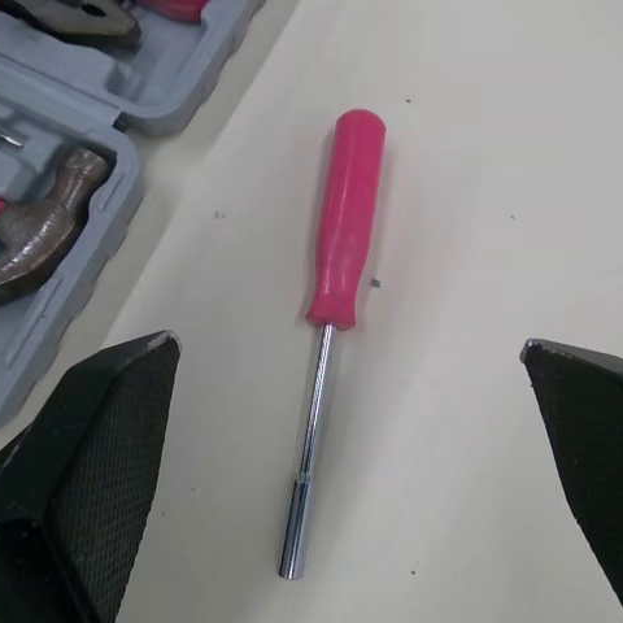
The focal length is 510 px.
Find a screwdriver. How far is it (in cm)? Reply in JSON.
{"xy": [345, 230], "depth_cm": 18.7}
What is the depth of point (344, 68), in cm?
21.6
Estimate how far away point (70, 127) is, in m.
0.184
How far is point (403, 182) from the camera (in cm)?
20.9
